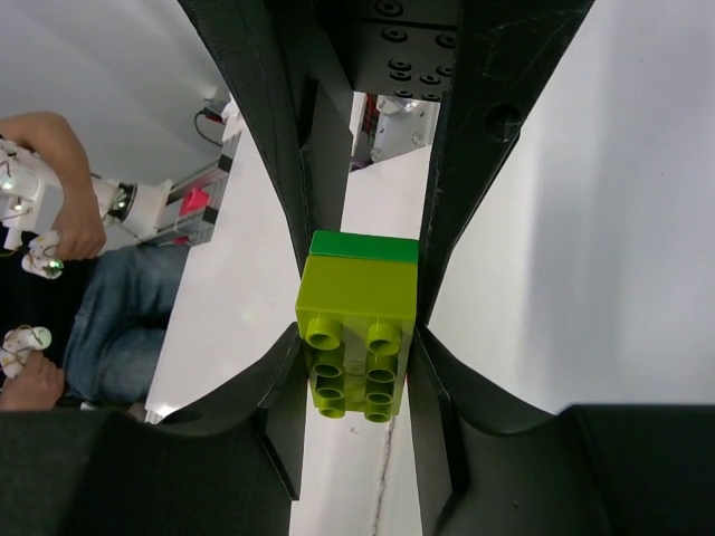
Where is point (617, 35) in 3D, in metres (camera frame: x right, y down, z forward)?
(0.193, -0.183, 0.333)

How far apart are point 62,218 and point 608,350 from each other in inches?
38.90

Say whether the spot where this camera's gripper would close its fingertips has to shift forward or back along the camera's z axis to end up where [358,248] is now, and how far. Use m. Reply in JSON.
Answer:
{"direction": "back", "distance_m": 0.022}

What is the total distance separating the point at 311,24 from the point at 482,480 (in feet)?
0.352

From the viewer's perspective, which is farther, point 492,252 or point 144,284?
point 144,284

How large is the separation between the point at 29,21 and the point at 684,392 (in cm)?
148.4

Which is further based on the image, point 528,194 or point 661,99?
point 528,194

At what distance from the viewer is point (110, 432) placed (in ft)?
0.109

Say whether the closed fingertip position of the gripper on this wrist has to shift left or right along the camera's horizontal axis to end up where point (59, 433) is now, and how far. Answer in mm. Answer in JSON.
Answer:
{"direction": "left", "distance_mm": 20}

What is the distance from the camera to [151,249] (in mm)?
1025

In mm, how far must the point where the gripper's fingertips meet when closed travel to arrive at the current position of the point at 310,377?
23

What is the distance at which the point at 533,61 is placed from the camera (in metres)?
0.083

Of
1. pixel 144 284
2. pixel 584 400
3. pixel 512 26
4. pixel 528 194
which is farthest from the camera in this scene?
pixel 144 284

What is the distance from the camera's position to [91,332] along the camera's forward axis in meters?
0.968

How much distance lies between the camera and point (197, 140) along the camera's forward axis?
1.509 meters

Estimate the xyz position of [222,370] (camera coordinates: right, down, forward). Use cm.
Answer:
(-20.2, 13.7, 62.3)

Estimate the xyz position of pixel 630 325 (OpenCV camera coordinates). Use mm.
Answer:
(162, 32, 267)

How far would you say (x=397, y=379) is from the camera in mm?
133

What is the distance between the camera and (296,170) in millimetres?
120

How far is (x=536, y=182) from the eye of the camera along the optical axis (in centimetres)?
34.6

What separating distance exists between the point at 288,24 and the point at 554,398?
274 millimetres

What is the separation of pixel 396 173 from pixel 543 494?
44.3 centimetres

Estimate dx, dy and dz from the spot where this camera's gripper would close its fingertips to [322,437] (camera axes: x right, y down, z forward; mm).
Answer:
(-40, 139, 282)

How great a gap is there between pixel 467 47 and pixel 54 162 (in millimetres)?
1060

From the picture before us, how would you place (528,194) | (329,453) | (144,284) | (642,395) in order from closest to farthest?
1. (642,395)
2. (528,194)
3. (329,453)
4. (144,284)

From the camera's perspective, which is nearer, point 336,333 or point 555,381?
point 336,333

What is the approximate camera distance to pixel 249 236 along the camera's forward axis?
27.11 inches
